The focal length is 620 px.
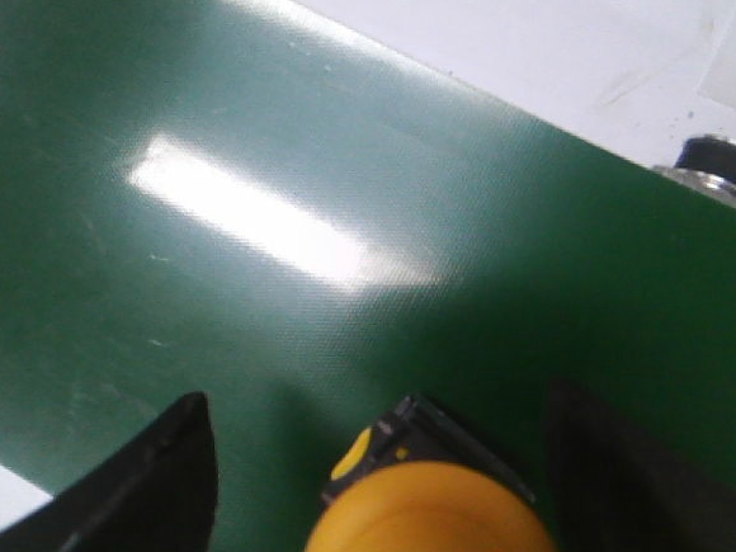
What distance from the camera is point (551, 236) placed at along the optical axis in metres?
0.16

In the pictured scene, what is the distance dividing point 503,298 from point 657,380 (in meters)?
0.04

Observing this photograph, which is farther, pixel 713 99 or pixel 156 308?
pixel 713 99

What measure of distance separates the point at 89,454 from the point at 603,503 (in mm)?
133

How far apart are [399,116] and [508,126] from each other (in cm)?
2.9

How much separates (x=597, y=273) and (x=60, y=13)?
165 millimetres

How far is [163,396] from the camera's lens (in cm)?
16.8

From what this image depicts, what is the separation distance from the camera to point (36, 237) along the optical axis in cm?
17.4

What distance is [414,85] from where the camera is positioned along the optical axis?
16.7 centimetres

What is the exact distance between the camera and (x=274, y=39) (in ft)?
0.56

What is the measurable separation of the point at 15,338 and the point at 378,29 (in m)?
0.17

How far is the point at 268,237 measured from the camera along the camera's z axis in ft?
0.55

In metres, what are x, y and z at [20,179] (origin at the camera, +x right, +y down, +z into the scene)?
(-0.097, -0.027, 0.176)

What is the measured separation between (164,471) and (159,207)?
97 mm

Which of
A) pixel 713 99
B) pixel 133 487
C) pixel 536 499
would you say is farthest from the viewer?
pixel 713 99

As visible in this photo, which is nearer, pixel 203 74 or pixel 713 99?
pixel 203 74

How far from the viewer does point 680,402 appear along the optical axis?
0.511ft

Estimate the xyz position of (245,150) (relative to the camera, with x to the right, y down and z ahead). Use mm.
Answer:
(-33, -34, 171)

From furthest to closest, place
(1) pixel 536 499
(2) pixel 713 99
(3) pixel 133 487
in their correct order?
(2) pixel 713 99 → (1) pixel 536 499 → (3) pixel 133 487

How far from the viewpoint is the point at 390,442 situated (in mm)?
156

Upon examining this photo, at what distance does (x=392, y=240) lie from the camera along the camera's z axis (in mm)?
165

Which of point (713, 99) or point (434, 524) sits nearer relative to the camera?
point (434, 524)

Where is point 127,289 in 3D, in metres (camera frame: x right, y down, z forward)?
(-0.065, 0.004, 0.171)
